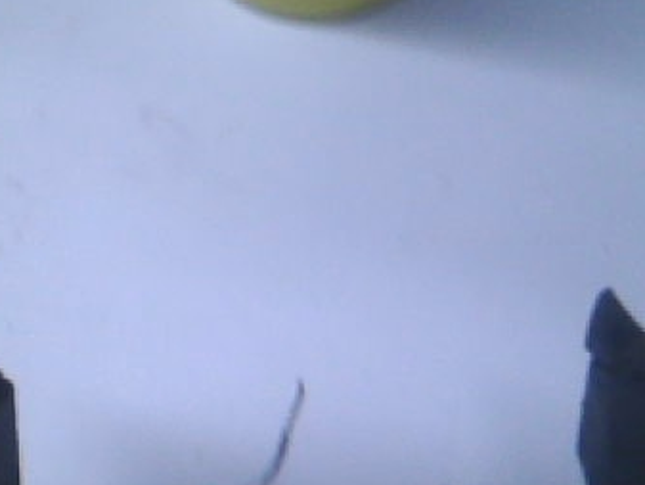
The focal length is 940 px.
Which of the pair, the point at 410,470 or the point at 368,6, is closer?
the point at 410,470

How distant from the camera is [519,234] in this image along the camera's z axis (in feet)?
0.692

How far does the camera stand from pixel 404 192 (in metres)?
0.212

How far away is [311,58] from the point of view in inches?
8.66

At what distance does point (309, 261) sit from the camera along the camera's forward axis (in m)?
0.207

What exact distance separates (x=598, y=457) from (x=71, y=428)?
116 mm

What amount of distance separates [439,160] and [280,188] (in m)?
0.037

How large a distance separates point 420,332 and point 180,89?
0.253 feet

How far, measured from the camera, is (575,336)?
0.676ft

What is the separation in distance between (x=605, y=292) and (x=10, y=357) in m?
0.126

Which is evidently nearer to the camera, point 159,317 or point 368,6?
point 159,317

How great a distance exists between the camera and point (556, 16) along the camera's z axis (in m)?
0.226

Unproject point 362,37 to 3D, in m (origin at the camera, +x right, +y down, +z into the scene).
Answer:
(0.010, -0.049, 0.222)

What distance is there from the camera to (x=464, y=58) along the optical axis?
0.222 m

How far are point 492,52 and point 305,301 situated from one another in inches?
2.95

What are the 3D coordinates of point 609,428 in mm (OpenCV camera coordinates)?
(32, 21, 111)

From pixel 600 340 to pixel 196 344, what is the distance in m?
0.106

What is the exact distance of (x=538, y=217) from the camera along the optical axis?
0.697ft

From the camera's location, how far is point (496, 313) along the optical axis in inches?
8.11

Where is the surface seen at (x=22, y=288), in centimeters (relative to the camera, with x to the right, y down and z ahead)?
(-6.4, 1.0, 20.1)

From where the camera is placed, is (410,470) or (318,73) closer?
(410,470)
